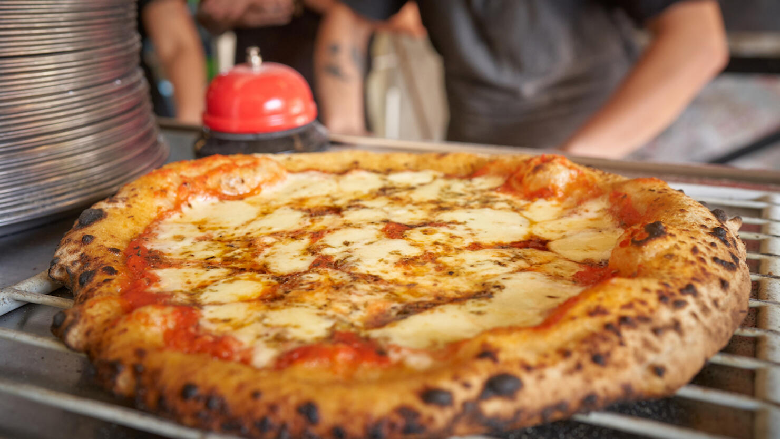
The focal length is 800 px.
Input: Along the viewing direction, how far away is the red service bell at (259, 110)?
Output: The distance between the lens and the red service bell at (259, 110) is 52.0 cm.
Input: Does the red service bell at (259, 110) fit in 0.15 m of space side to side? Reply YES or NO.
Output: YES
